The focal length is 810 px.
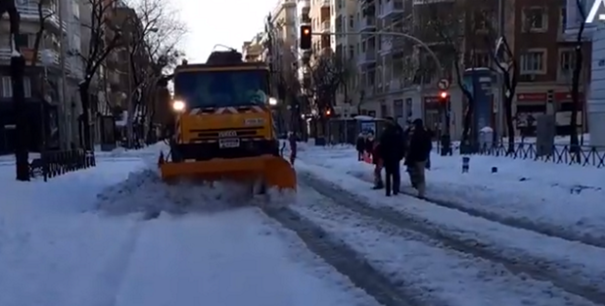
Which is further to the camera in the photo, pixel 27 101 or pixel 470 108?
pixel 27 101

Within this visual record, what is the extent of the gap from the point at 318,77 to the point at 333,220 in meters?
64.0

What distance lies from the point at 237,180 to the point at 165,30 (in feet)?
153

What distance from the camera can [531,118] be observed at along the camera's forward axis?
60.2m

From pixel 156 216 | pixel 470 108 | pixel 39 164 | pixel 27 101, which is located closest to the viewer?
pixel 156 216

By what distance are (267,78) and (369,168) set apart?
12854 millimetres

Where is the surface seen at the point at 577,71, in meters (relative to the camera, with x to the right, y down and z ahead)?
(11.04, -3.29, 32.59)

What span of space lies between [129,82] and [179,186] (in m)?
55.0

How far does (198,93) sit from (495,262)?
33.1 feet

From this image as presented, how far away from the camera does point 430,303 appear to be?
7.73 meters

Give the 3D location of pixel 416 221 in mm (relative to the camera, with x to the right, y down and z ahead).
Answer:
(1970, 1180, 14073)

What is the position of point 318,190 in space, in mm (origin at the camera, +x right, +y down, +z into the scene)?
(421, 981, 21127)

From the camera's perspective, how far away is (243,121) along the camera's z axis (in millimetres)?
18067

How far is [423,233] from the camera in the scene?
41.0 feet

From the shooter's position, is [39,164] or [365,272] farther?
[39,164]

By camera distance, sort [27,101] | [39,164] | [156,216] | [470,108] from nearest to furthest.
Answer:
[156,216] < [39,164] < [470,108] < [27,101]

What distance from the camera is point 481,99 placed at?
37.0m

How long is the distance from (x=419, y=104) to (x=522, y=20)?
984cm

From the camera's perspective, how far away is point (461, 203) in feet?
56.5

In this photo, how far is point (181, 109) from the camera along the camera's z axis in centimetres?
1828

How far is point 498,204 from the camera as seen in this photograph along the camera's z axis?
16.9 m

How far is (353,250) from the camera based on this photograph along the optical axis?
35.8ft

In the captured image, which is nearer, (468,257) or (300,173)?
(468,257)
